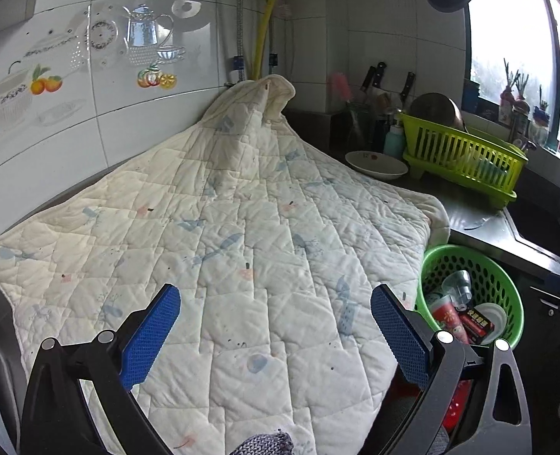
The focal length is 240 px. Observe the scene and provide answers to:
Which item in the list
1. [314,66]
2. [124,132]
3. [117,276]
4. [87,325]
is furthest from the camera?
[314,66]

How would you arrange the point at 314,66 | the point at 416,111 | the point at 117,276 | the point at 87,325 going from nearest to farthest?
the point at 87,325
the point at 117,276
the point at 416,111
the point at 314,66

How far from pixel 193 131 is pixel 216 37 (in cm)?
26.4

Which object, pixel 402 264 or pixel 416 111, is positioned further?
pixel 416 111

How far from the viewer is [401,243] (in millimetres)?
360

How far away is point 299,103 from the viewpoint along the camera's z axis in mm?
766

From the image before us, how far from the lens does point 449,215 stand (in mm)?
451

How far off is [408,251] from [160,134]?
1.752ft

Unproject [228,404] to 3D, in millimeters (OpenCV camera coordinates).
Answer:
(-47, 166, 174)

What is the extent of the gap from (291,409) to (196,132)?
53.4cm

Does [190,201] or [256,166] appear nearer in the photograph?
[190,201]

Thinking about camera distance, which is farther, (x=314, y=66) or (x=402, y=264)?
(x=314, y=66)

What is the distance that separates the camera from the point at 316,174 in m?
0.551

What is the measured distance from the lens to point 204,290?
0.289 meters

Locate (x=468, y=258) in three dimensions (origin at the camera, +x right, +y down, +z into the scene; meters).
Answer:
(0.411, 0.071, 0.396)

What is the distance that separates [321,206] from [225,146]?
241mm

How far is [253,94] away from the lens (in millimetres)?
475

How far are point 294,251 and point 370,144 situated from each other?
636 mm

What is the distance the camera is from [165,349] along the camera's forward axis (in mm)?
216

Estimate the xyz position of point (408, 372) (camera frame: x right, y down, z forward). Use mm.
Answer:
(47, 53, 66)

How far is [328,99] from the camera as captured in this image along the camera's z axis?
716 mm

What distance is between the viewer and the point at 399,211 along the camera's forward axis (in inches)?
17.16

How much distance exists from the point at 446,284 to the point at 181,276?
460 mm
